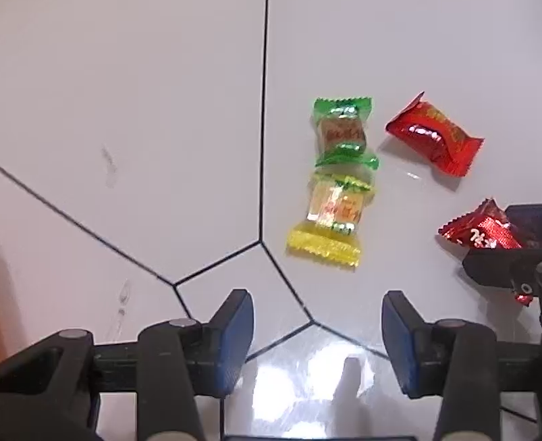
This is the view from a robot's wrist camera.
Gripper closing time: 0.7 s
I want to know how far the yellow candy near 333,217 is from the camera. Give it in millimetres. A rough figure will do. Its depth is about 223 millimetres.
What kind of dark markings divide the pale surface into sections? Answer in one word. Lines
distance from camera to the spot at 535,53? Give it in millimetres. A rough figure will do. It's about 299 millimetres away.
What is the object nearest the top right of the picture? It is a small sweet in a shiny red wrapper.
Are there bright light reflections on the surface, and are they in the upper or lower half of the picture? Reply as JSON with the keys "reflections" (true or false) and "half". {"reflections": true, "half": "lower"}
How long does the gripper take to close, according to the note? The gripper takes 0.7 s to close.
